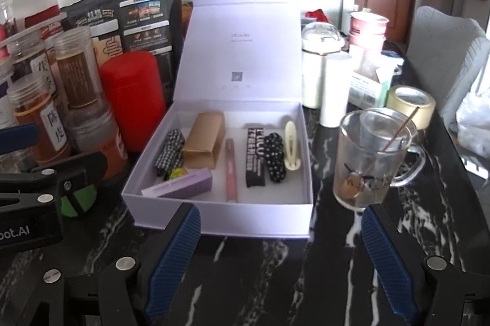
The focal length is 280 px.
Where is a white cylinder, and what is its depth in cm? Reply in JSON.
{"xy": [338, 63], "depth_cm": 43.4}
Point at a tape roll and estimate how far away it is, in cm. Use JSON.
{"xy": [400, 100], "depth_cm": 49.7}
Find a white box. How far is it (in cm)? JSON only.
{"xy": [240, 63], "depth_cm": 47.3}
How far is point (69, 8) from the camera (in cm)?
35.5
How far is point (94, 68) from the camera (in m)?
0.30
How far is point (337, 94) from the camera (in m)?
0.47
